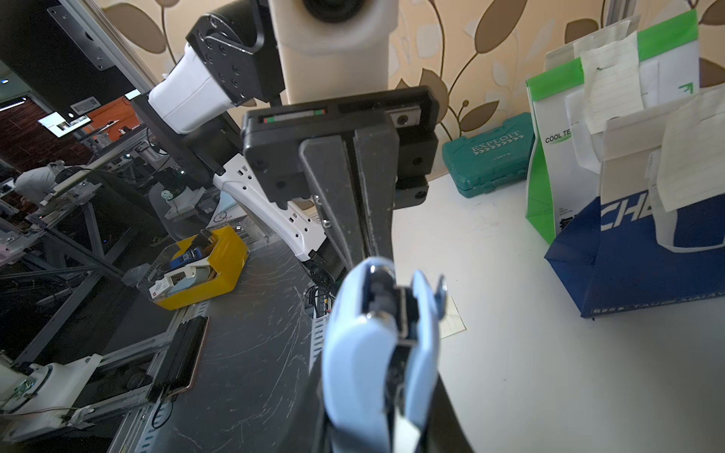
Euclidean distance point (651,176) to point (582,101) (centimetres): 15
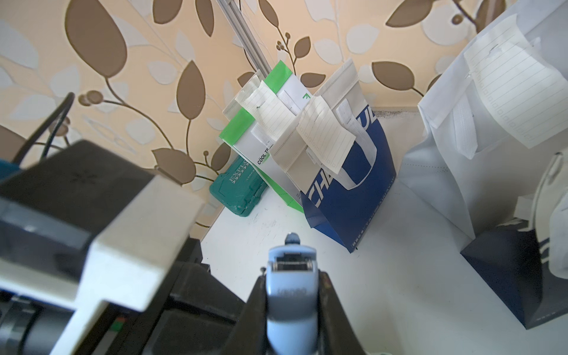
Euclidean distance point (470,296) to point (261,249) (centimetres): 40
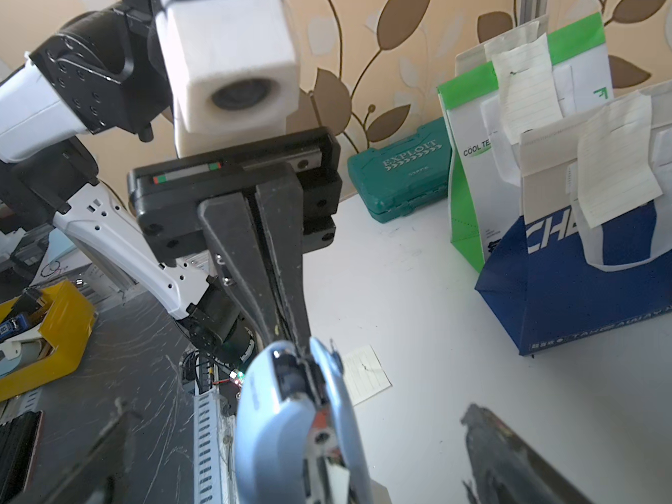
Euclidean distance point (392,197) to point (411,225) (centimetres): 6
